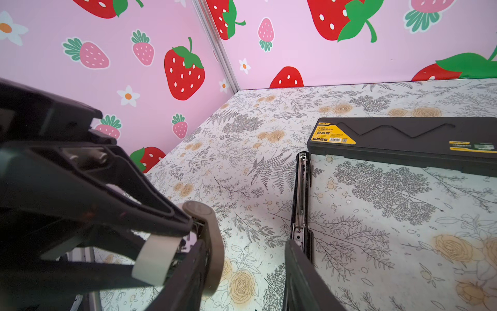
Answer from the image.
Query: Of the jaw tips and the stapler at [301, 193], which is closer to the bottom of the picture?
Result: the jaw tips
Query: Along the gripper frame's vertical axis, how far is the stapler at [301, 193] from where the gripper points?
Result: 9.3 centimeters down
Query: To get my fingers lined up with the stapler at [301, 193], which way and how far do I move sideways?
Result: 9.1 centimeters right
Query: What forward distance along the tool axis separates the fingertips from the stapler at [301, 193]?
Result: approx. 15.5 centimeters
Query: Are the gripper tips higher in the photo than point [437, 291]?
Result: yes
